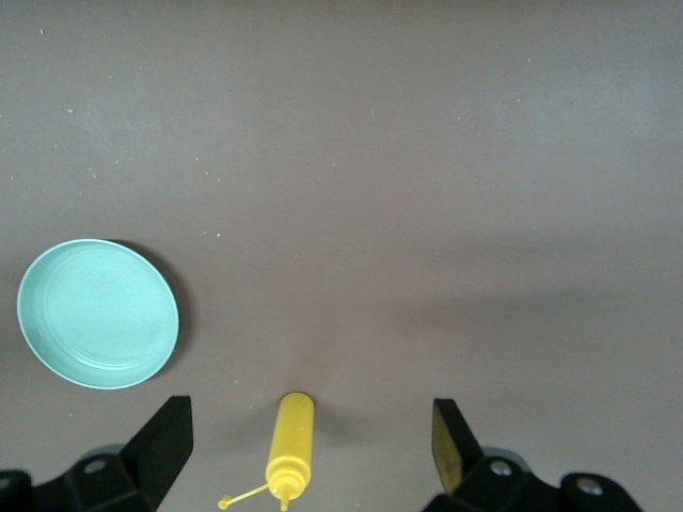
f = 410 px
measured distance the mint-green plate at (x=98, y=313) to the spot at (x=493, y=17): 60.8 centimeters
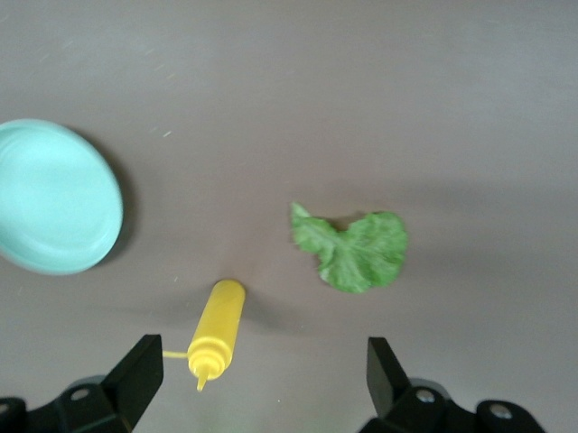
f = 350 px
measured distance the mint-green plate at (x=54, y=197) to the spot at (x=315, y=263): 36.2 centimeters
